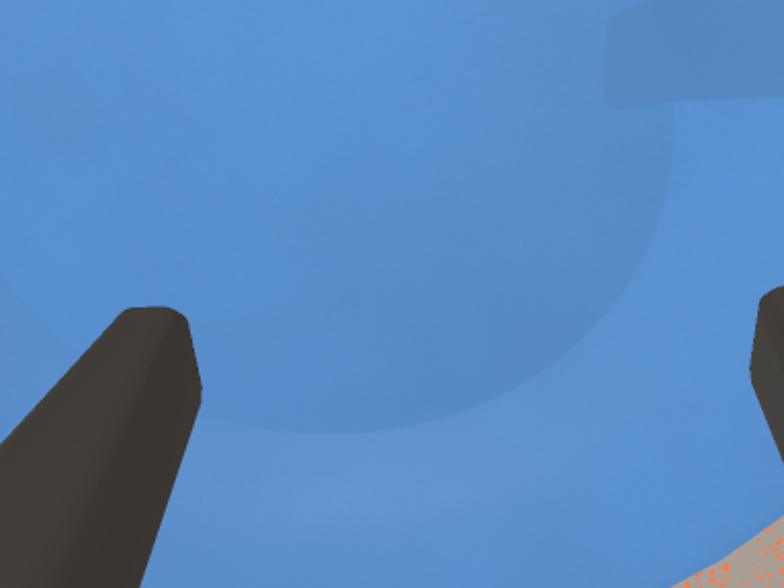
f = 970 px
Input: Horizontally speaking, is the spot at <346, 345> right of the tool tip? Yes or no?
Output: no
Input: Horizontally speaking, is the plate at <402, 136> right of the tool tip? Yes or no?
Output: no
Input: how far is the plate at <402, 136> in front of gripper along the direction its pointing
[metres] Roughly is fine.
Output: 0.05 metres
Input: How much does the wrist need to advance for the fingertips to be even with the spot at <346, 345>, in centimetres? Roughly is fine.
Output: 5 centimetres
